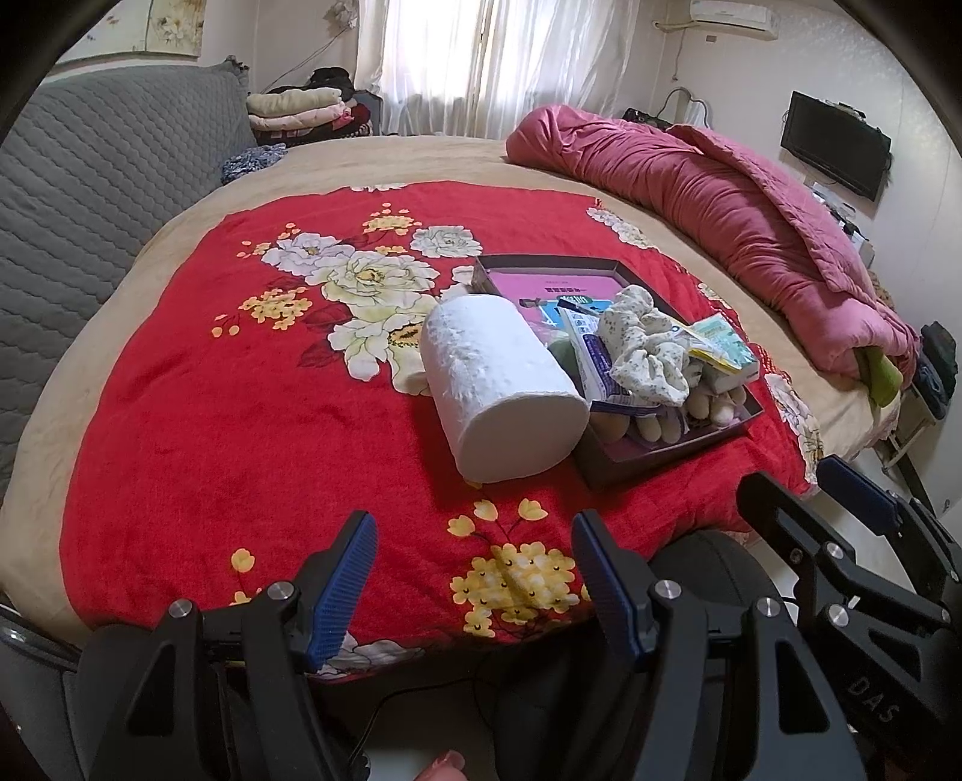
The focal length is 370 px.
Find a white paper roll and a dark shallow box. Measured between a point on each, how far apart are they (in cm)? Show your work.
White paper roll: at (512, 413), depth ≈ 21.2 cm
Dark shallow box: at (602, 465), depth ≈ 24.6 cm
Offset in the image plane ≈ 7.6 cm
Depth offset = 24.6 − 21.2 = 3.4 cm
Straight-line distance = √(offset in the image plane² + depth offset²) = √(7.6² + 3.4²) = 8.3 cm
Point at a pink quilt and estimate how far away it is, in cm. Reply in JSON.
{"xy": [746, 212], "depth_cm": 55.9}
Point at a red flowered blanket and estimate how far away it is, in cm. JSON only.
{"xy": [269, 405], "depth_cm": 27.5}
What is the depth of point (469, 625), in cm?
21.2
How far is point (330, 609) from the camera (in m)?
0.077
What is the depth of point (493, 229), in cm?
56.3
